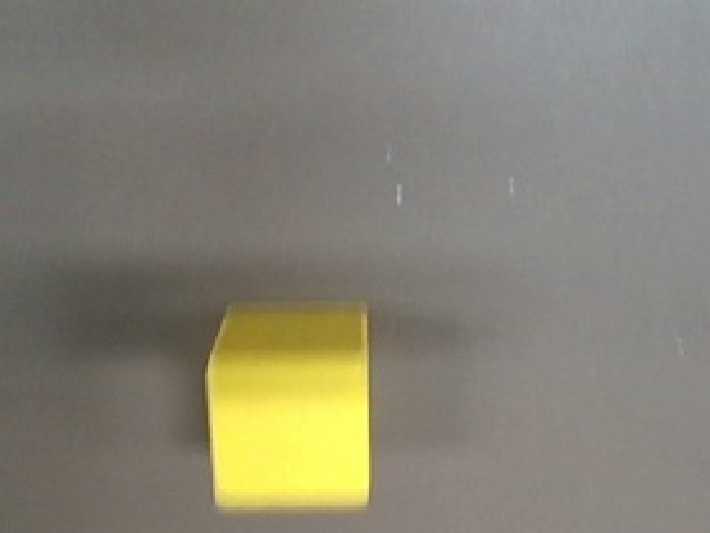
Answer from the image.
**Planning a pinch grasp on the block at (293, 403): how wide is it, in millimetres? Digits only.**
50

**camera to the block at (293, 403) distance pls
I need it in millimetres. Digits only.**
300

